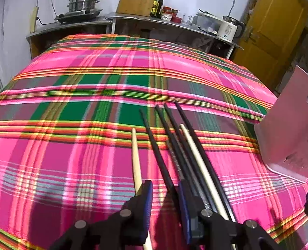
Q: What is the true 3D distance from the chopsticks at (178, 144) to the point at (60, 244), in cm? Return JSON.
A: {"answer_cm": 13.8}
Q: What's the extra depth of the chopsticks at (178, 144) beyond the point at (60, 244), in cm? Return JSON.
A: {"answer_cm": 11.3}
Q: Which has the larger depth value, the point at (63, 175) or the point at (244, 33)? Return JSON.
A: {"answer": "point at (244, 33)"}
